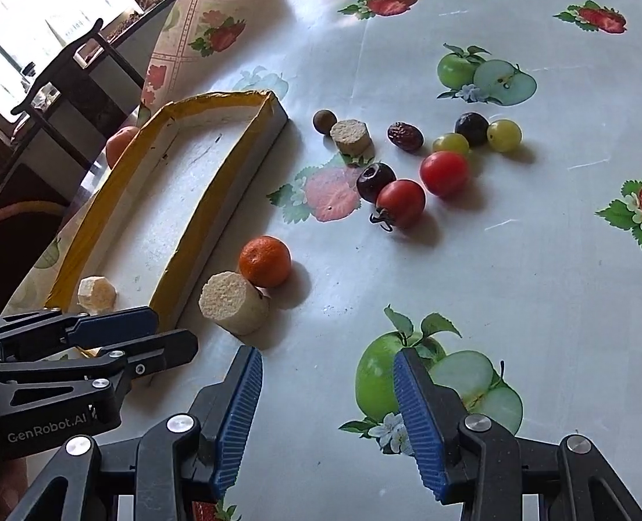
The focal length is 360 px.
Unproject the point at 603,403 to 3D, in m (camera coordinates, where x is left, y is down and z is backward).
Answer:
(-0.137, 0.069, -0.122)

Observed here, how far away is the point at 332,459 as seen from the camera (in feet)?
0.551

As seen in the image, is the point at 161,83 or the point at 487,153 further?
the point at 161,83

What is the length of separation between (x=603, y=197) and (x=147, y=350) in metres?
0.278

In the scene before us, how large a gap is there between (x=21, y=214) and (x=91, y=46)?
698 millimetres

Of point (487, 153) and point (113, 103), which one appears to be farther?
point (113, 103)

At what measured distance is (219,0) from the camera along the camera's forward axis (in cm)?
45.0

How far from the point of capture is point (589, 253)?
0.540ft

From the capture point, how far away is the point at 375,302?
21.2 cm

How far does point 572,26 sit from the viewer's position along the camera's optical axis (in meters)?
0.244

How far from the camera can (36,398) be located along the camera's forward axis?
93 millimetres

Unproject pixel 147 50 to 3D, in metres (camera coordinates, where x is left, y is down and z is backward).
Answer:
(0.675, -0.818, -1.098)

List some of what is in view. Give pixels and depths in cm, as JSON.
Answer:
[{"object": "tablecloth", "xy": [517, 282], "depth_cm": 17.8}, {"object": "tray", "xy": [221, 188], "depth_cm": 28.6}, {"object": "pale cut chunk", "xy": [232, 301], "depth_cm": 22.5}]

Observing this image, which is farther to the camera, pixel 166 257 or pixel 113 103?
pixel 113 103

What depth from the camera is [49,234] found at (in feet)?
3.699

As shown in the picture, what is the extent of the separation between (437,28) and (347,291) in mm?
294

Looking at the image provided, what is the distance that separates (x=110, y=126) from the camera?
43.32 inches

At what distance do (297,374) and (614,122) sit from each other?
0.985 ft
